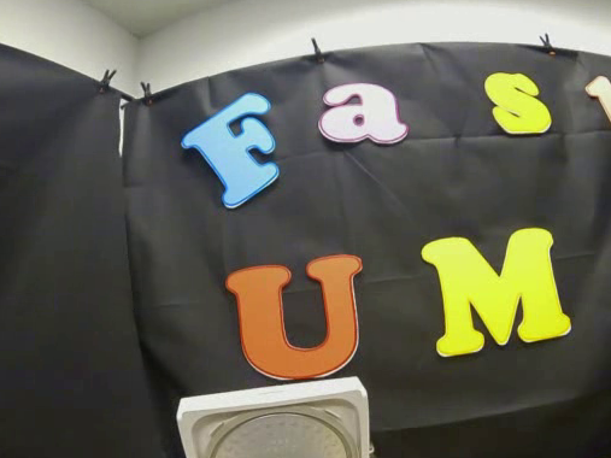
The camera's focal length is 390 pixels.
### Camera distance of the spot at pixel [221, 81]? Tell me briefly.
Close to 106.0cm.

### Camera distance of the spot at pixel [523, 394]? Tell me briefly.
Close to 65.5cm.

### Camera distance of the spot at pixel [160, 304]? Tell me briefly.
Close to 86.7cm.

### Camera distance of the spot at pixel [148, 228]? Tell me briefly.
Close to 93.0cm.

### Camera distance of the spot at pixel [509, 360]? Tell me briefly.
Close to 68.9cm.

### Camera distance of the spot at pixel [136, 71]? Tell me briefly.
Close to 148.1cm.

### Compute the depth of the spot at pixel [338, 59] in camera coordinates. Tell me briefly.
That's 100.1cm.

